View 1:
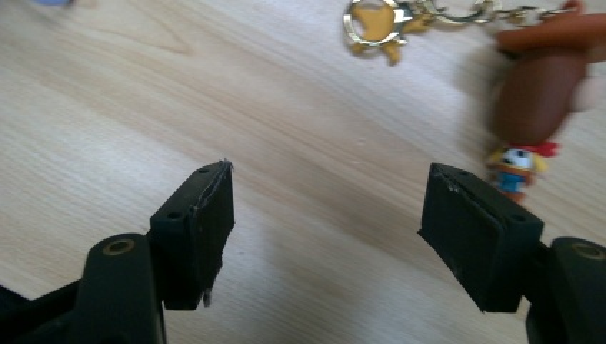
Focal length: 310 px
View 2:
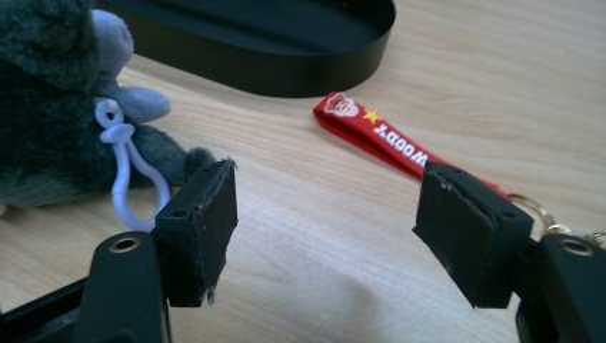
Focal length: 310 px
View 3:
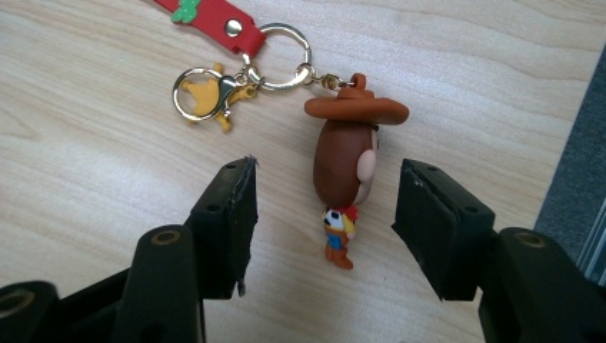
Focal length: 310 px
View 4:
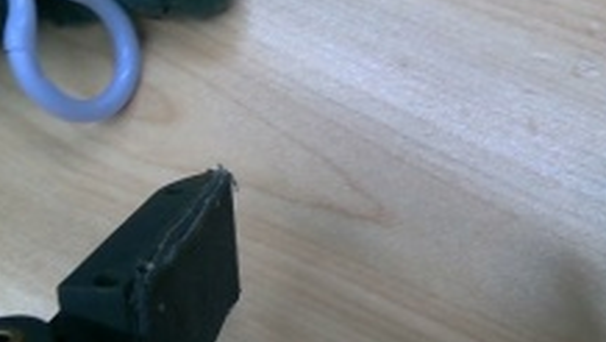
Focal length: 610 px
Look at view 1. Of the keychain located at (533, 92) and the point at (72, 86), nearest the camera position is the keychain located at (533, 92).
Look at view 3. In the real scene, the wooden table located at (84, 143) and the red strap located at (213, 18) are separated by 82 millimeters, point to point.
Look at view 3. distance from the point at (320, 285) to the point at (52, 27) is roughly 169 millimeters
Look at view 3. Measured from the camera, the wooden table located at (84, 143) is 142 millimeters away.
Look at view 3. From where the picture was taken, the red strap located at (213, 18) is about 133 millimeters away.
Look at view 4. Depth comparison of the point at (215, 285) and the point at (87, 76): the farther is the point at (87, 76).
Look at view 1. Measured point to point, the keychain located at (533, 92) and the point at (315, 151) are 82 millimeters apart.
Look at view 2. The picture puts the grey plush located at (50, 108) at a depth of 95 millimeters.
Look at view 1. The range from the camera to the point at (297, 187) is 135 millimeters.
